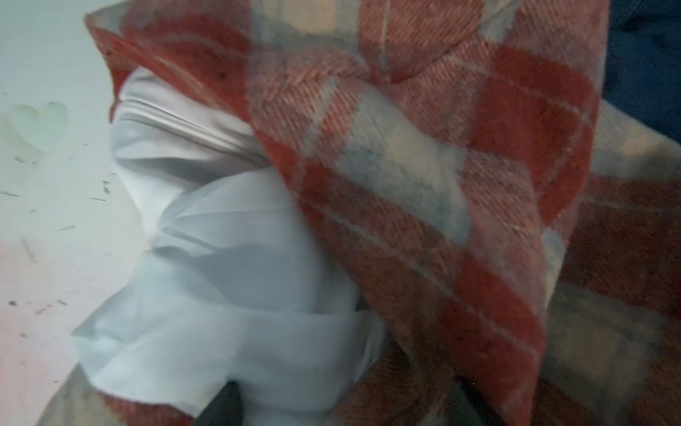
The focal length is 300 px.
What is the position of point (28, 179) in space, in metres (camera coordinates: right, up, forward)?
(-0.207, 0.021, 0.202)

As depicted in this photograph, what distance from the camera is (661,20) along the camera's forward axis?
0.190m

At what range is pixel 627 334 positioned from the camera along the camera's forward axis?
119mm

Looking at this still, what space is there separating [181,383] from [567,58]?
6.27 inches

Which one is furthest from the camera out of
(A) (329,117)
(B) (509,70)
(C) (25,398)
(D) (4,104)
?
(D) (4,104)

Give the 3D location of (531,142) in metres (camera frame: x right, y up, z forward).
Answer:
(0.067, 0.023, 0.107)

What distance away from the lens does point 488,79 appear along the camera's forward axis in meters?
0.110

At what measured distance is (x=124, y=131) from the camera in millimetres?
106

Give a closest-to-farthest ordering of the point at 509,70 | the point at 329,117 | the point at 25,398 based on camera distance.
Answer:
the point at 329,117, the point at 509,70, the point at 25,398

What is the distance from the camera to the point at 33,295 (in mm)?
193

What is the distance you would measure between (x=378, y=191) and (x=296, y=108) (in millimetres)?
33

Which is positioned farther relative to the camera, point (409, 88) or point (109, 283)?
point (109, 283)

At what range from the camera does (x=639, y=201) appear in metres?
0.130

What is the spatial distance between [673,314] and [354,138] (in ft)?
0.429

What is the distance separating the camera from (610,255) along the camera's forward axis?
13.4 cm

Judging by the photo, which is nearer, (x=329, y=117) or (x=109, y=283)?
(x=329, y=117)

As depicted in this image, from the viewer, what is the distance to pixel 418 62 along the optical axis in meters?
0.111

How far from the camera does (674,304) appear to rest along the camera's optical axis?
110 mm

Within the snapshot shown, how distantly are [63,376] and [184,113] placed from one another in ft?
0.653

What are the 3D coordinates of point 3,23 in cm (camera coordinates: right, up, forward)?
(-23.1, 12.2, 21.2)

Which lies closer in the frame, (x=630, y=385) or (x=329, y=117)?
(x=329, y=117)

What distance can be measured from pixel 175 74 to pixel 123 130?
29 mm

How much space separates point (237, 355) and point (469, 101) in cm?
10.8
